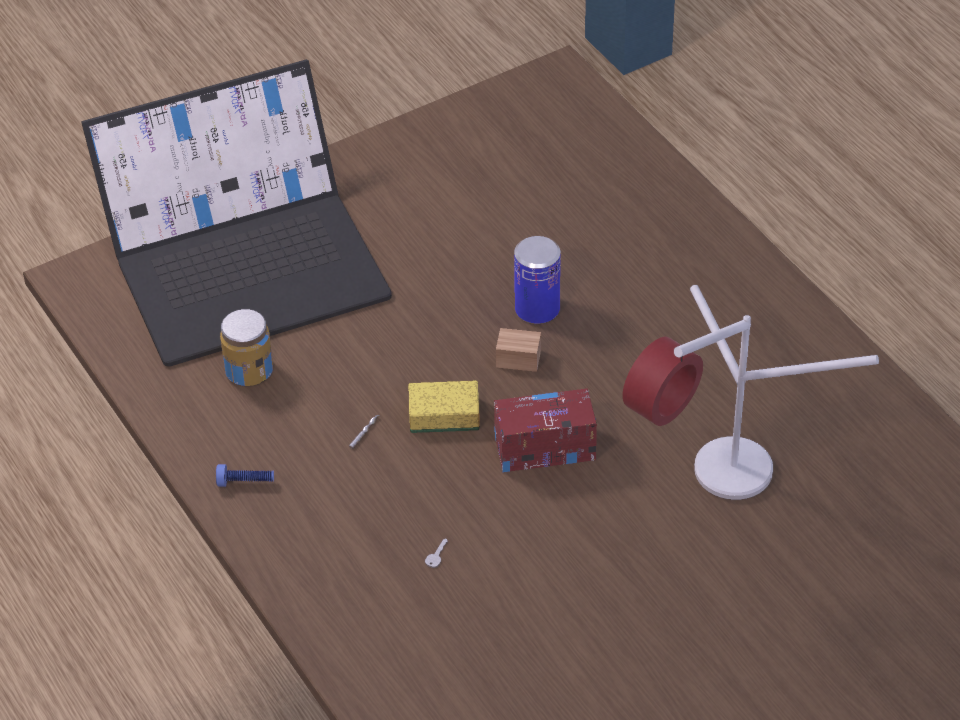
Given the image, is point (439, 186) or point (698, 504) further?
point (439, 186)

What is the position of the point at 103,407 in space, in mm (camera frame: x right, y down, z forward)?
(-717, 90, 4612)

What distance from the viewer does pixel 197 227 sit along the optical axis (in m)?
3.66

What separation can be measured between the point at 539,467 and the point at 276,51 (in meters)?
2.21

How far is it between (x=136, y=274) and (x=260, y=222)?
0.21 m

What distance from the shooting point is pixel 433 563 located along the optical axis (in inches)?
127.37

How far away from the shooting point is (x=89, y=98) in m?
5.23

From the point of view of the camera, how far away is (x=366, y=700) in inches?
121.58

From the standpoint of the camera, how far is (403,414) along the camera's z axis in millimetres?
3424

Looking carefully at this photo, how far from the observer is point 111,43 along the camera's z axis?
5359mm

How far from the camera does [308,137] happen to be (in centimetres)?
367.7

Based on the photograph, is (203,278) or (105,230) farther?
(105,230)

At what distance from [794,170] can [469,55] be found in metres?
0.78

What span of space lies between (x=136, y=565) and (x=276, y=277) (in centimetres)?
94.9

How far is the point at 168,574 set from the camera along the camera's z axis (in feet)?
14.21

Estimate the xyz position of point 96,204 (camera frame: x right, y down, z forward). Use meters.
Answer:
(-0.792, -0.321, 5.001)

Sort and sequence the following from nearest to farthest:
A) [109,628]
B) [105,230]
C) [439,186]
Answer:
[439,186] → [109,628] → [105,230]
